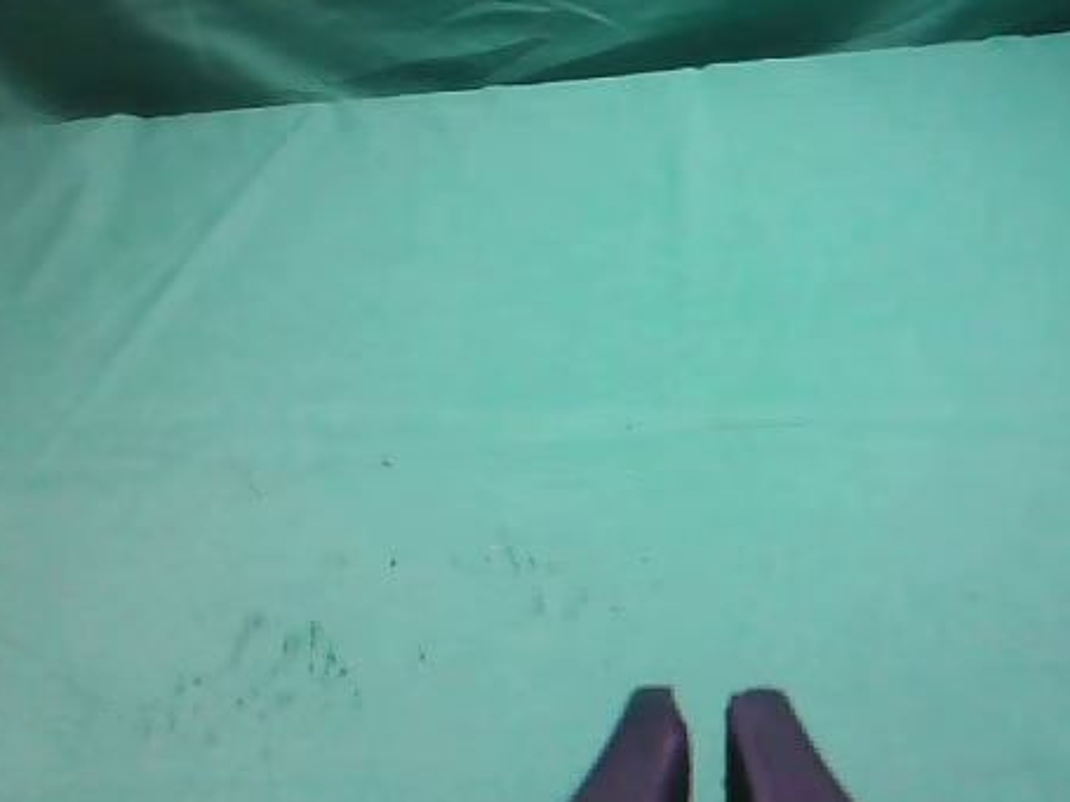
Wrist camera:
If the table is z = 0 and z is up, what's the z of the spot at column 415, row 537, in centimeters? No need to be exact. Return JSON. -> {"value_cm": 0}
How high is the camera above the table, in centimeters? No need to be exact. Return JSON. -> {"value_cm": 23}
